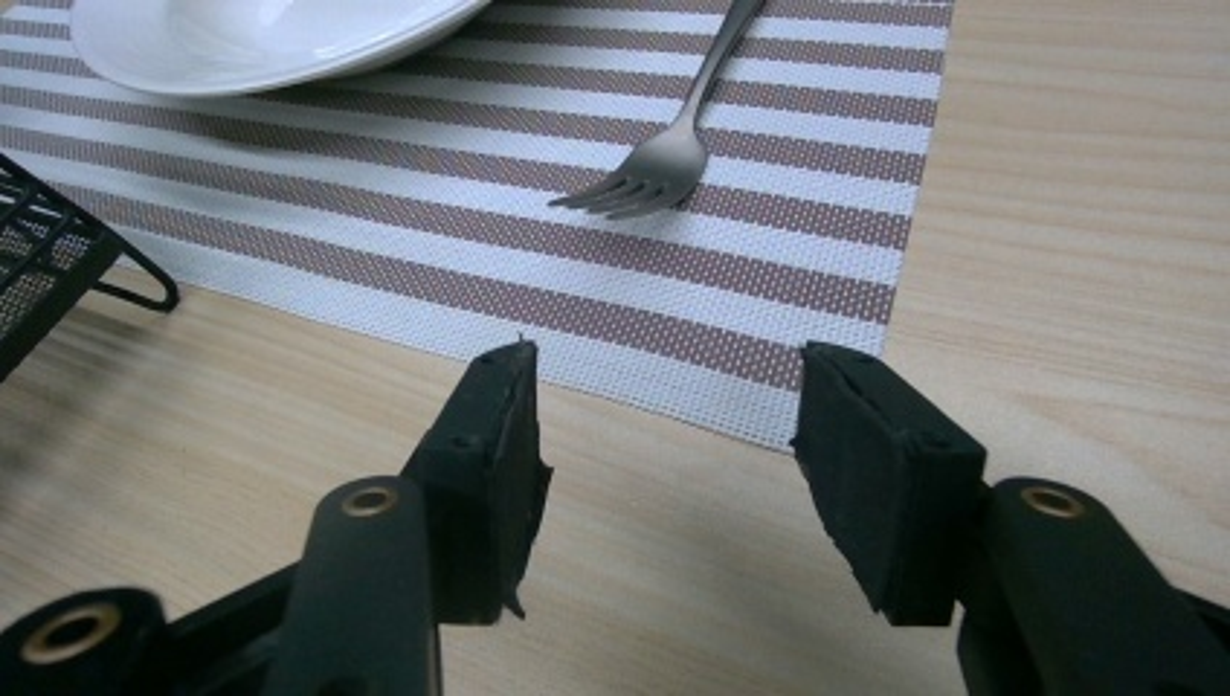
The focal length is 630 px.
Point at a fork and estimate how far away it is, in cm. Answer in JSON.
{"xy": [654, 178], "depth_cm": 17.9}
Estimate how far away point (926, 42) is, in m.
0.193
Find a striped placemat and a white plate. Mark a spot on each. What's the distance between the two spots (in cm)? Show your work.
Striped placemat: at (340, 198), depth ≈ 20.5 cm
White plate: at (169, 47), depth ≈ 22.2 cm
Difference across the image ≈ 8.9 cm
Depth difference = 22.2 − 20.5 = 1.7 cm
Straight-line distance = √(difference across the image² + depth difference²) = √(8.9² + 1.7²) = 9.1 cm
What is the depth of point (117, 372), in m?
0.184
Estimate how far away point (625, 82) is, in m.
0.209
